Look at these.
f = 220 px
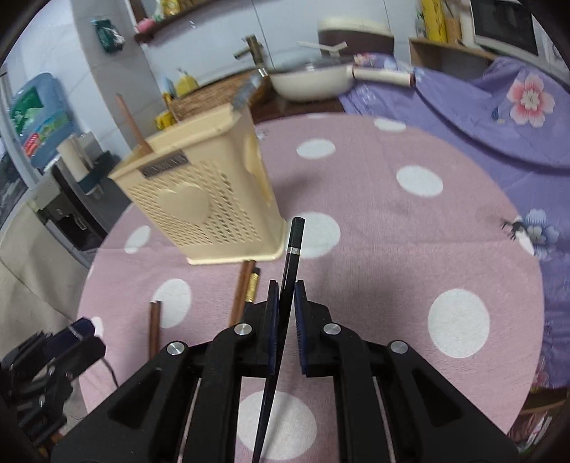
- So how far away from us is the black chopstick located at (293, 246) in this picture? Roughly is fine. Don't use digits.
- one hundred thirty-four millimetres
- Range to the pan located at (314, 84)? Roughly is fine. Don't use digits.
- five hundred fifteen millimetres
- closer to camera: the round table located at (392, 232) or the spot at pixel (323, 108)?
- the round table located at (392, 232)
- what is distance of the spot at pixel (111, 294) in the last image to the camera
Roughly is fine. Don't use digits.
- two hundred seventy-two millimetres
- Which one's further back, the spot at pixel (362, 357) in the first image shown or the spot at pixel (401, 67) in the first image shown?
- the spot at pixel (401, 67) in the first image shown
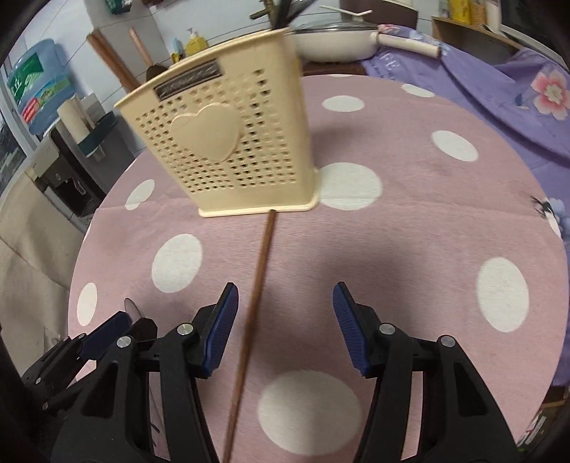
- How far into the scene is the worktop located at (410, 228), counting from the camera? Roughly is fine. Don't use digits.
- one hundred sixty-nine millimetres
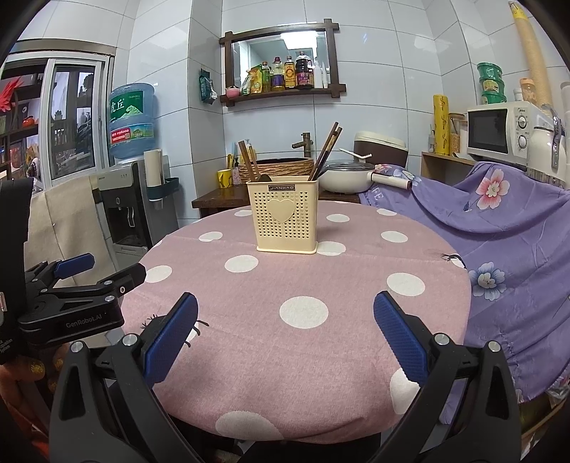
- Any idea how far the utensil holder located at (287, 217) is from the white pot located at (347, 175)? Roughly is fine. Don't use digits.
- five hundred thirty-five millimetres
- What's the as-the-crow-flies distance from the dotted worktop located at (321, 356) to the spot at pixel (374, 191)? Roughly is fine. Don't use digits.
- eight hundred millimetres
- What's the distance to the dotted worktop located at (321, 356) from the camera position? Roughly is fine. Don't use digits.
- two hundred twenty-four millimetres
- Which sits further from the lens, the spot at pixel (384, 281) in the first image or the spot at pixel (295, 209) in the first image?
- the spot at pixel (295, 209) in the first image
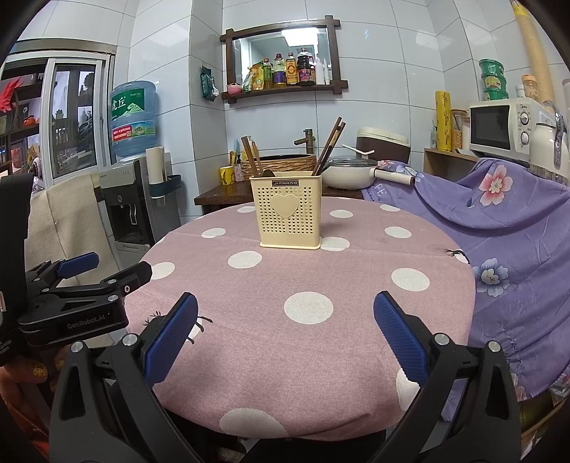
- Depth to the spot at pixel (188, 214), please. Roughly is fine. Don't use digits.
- one thousand one hundred forty-two millimetres
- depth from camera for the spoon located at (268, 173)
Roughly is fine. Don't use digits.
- four hundred fifty-five millimetres
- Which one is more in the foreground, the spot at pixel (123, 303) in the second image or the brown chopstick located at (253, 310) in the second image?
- the brown chopstick located at (253, 310) in the second image
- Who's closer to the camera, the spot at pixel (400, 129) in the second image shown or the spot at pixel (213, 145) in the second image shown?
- the spot at pixel (213, 145) in the second image shown
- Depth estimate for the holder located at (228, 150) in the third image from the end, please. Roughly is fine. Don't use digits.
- one hundred fifty-four millimetres
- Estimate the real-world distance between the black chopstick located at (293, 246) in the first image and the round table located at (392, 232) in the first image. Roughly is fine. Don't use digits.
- one hundred forty-seven millimetres
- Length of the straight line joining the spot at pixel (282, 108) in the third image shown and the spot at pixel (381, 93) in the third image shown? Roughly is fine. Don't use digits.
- six hundred thirty-three millimetres
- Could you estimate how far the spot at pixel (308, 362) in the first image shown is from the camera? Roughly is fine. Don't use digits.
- sixty-six millimetres
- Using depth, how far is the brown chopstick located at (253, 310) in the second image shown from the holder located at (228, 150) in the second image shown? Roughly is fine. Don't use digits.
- one hundred twenty-four millimetres
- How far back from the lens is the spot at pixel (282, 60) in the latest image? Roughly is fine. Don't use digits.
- one thousand twenty-five millimetres
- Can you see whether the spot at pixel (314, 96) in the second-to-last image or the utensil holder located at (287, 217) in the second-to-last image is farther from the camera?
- the spot at pixel (314, 96) in the second-to-last image
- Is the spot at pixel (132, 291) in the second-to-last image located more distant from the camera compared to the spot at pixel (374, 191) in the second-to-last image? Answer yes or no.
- no
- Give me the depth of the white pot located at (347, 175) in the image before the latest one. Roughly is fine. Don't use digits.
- eight hundred sixty-six millimetres
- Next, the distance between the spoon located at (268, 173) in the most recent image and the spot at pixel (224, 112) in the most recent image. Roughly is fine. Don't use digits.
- one thousand one hundred millimetres
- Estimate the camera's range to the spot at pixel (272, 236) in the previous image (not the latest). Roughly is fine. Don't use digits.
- four hundred seventy-two millimetres
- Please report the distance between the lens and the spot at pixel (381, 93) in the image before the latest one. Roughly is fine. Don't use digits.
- one thousand fifty-nine millimetres
